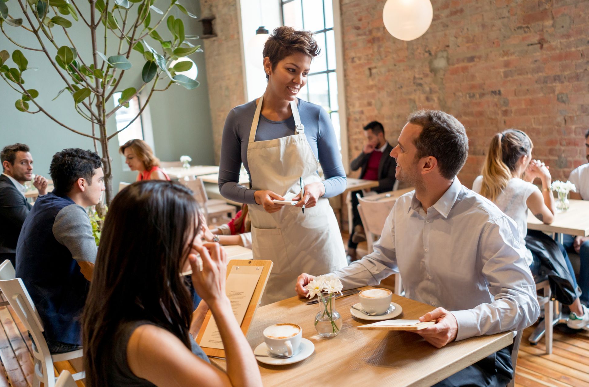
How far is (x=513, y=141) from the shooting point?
279cm

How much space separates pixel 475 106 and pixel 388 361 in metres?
3.67

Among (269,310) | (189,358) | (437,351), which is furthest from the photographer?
(269,310)

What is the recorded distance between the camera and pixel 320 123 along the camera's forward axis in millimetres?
2130

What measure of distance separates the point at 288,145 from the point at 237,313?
0.90 metres

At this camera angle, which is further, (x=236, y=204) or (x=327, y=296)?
(x=236, y=204)

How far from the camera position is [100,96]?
223cm

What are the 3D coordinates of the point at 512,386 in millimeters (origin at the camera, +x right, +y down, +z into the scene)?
(768, 678, 1642)

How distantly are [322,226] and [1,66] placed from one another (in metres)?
1.63

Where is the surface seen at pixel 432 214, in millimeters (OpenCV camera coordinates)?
(479, 73, 1629)

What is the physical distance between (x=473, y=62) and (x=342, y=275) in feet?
10.8

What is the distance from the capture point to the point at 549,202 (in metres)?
2.97

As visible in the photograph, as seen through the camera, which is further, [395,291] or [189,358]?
[395,291]

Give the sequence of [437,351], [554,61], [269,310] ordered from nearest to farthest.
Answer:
1. [437,351]
2. [269,310]
3. [554,61]

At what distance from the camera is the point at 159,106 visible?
798 centimetres

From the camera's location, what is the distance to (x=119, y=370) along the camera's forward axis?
1017 mm

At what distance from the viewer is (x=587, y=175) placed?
3508 millimetres

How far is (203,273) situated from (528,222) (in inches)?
102

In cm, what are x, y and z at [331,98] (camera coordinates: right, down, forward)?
(51, -131, 650)

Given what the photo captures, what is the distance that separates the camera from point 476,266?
1532mm

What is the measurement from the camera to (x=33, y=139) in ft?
22.7

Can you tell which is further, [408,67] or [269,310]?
[408,67]

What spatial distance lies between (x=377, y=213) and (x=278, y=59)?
1802mm
